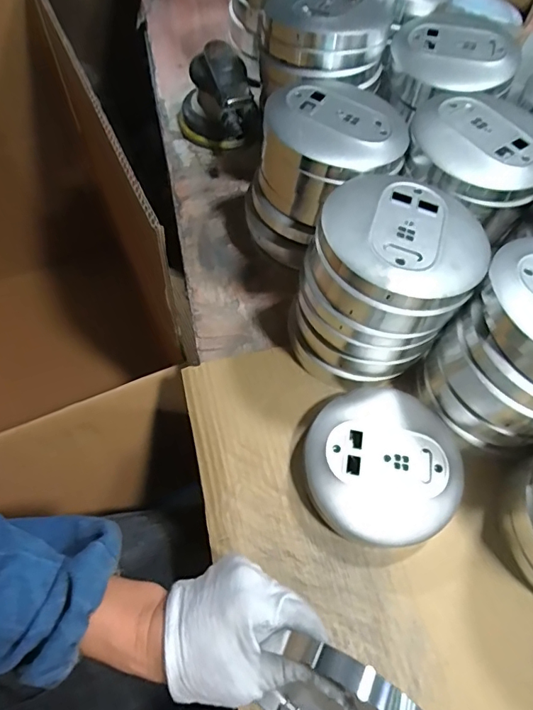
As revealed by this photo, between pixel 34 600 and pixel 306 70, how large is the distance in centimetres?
52.5

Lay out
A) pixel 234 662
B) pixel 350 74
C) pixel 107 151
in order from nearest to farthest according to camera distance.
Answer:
pixel 234 662 < pixel 350 74 < pixel 107 151

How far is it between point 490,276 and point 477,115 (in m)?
0.189

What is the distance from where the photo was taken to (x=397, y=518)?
1.212 ft

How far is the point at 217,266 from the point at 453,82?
1.046 feet

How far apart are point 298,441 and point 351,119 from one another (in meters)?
0.302

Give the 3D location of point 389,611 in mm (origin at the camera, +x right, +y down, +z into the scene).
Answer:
(100, 208, 369)

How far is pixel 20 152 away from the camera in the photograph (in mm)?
723

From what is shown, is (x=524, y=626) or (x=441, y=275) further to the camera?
(x=524, y=626)

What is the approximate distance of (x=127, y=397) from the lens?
534 millimetres

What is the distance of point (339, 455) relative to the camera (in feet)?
1.270

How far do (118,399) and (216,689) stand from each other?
0.334 m

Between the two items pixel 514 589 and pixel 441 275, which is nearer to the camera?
pixel 441 275

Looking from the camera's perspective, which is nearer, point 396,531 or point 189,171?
point 396,531

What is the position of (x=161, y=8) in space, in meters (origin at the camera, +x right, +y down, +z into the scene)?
(-0.175, -0.580, 0.758)

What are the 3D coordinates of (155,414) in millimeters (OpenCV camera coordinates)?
(-136, 74, 557)

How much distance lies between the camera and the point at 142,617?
0.292 meters

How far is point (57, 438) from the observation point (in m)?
0.523

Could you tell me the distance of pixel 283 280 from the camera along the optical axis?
0.507 meters

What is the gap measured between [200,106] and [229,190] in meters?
0.127

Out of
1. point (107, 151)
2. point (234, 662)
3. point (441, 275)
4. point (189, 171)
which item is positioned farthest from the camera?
point (107, 151)

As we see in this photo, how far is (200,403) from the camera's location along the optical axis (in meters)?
0.448

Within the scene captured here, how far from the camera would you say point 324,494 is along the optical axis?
0.373 metres
